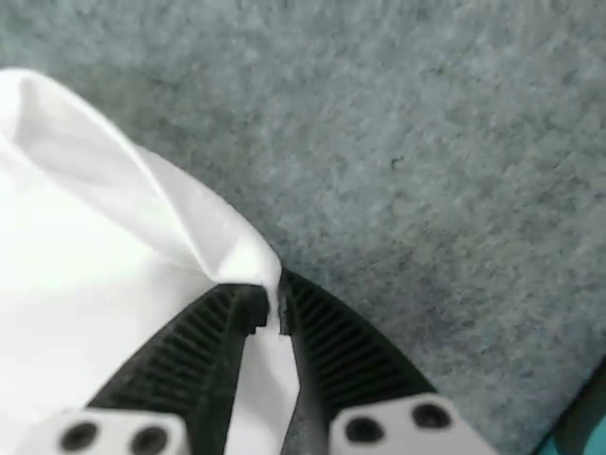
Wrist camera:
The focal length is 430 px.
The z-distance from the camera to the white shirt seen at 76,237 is 4in.
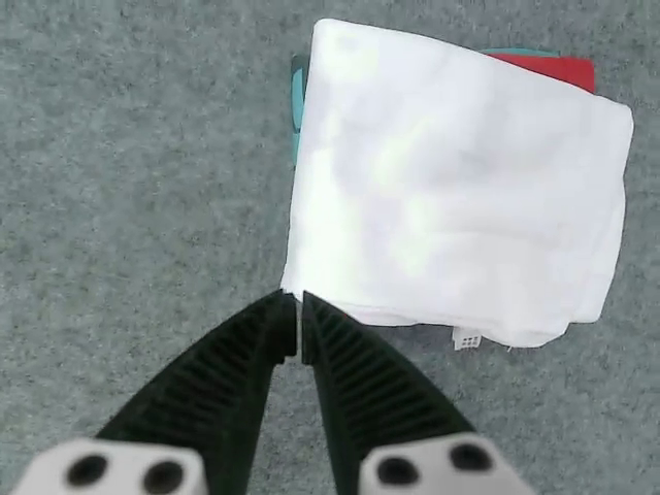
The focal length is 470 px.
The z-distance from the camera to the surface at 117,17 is 10in.
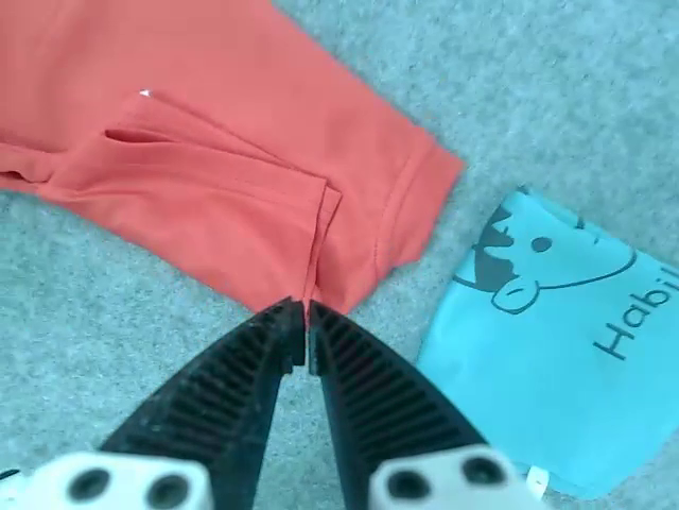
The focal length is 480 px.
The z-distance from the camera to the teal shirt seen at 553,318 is 11in.
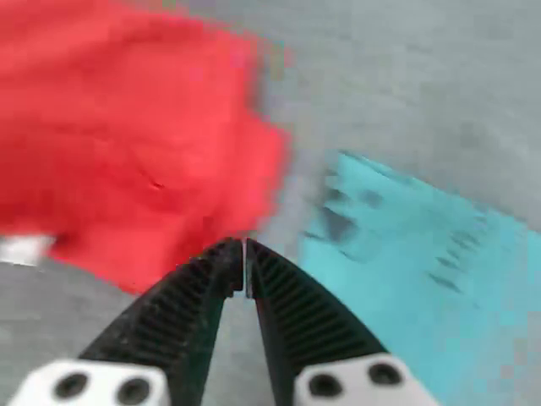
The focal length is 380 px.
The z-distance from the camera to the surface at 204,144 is 9in.
